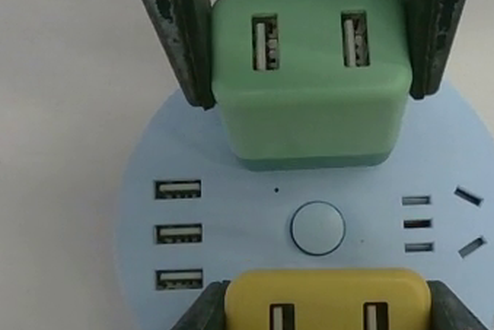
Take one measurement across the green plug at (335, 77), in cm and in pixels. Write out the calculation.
Real size: about 3.9 cm
Edge pixels: (213, 81), (411, 75)
Size in the image = sqrt((411 - 213)^2 + (81 - 75)^2) = 198 px
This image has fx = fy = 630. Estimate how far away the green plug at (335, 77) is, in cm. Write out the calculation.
Depth = focal length * real size / size in the image = 630 * 3.9 / 198 = 12.4 cm
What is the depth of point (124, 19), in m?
0.23
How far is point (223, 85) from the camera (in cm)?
12.2
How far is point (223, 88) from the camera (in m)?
0.12
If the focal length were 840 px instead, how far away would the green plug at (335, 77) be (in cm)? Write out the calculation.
Depth = focal length * real size / size in the image = 840 * 3.9 / 198 = 16.5 cm
